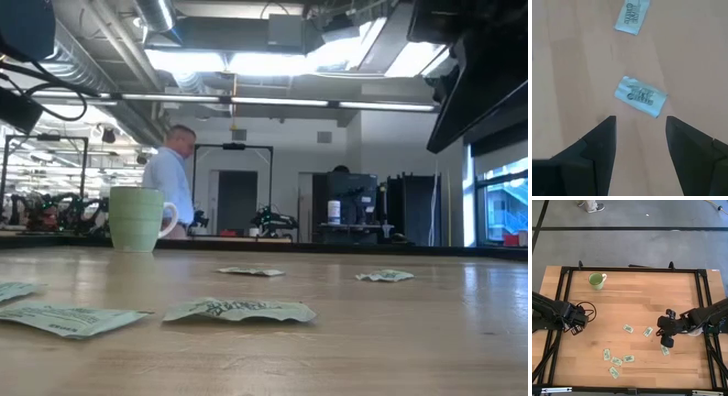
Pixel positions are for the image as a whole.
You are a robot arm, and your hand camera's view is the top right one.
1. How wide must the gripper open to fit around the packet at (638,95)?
Somewhere near 3cm.
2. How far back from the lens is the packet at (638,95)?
Approximately 23cm.
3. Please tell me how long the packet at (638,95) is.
I'd guess 6cm.
